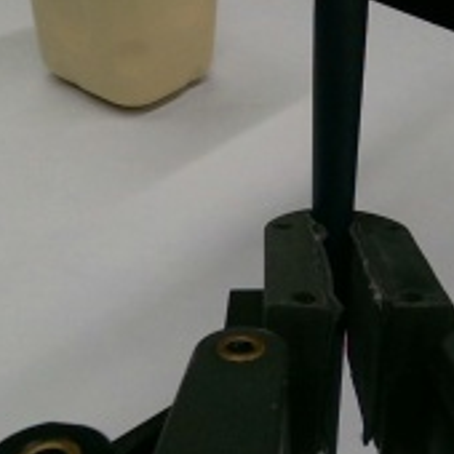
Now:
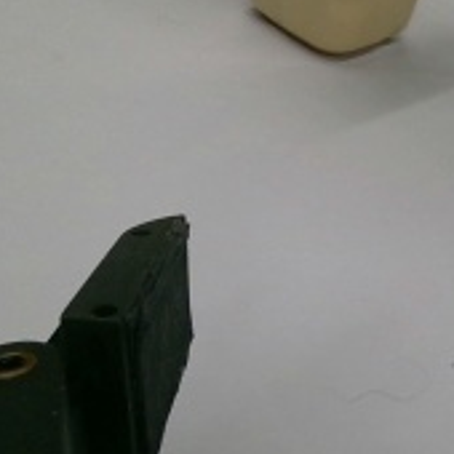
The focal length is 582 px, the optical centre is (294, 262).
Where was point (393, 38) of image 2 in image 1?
[201, 78]
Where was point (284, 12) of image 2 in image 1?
[78, 74]
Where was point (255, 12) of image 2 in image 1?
[54, 77]
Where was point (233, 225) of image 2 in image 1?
[25, 317]
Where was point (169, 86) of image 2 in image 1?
out of view
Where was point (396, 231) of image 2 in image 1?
[199, 285]
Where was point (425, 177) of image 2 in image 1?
[231, 221]
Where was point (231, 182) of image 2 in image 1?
[23, 270]
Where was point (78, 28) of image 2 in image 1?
out of view
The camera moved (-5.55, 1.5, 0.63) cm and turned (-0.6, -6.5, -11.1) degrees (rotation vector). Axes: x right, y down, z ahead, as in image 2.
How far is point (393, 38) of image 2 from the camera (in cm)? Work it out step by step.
In image 1: (201, 78)
Lens distortion: small
Without the rotation = (201, 78) rotated by (0.6, 6.5, 11.1) degrees = (305, 65)
Shift in x = 305 - 393 = -88 px
Pixels from centre = 305 - 294 = 11 px
Depth = (focal length · move right - pixels from centre · move ahead) / shift = (582 · (-5.55) - 11 · 0.63) / (-88) = (-3230.1 - 6.93) / (-88) = -3237.03 / (-88) = 36.8 cm
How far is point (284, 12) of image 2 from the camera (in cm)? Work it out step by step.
In image 1: (78, 74)
Lens distortion: small
Without the rotation = (78, 74) rotated by (0.6, 6.5, 11.1) degrees = (188, 42)
Shift in x = 188 - 284 = -96 px
Pixels from centre = 188 - 294 = -106 px
Depth = (focal length · move right - pixels from centre · move ahead) / shift = (582 · (-5.55) - (-106) · 0.63) / (-96) = (-3230.1 - (-66.78)) / (-96) = -3163.32 / (-96) = 33.0 cm
